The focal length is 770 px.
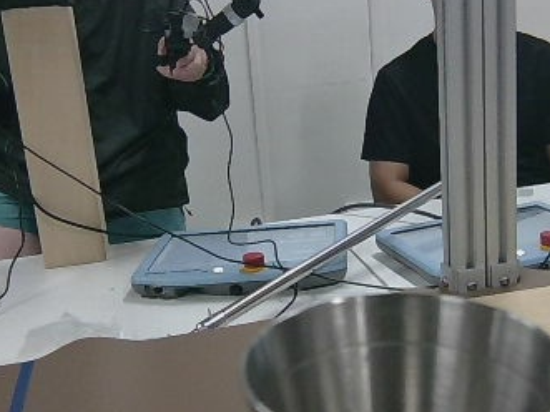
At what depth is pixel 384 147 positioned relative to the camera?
174.6 centimetres

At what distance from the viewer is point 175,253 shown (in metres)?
1.19

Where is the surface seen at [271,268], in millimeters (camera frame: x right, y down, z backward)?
(-4, 84, -1040)

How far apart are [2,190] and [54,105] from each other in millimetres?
283

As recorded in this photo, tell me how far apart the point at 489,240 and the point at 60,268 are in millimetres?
788

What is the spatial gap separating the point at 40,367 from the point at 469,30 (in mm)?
469

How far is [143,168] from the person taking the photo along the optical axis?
149.2 centimetres

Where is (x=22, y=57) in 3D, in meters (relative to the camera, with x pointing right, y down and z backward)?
(-0.335, -0.198, -1.061)

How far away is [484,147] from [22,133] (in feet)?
2.20

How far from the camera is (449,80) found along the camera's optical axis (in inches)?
25.91

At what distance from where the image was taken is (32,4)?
3.489ft

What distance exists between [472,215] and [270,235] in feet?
1.77

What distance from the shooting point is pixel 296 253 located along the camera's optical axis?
1.08m

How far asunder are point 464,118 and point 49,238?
2.438ft

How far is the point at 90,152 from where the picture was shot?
1.09m

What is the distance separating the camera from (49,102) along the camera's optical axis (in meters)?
1.07

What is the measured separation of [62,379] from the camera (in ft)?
2.15

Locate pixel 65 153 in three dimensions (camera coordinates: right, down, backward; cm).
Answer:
(-28.7, -7.2, -109.3)
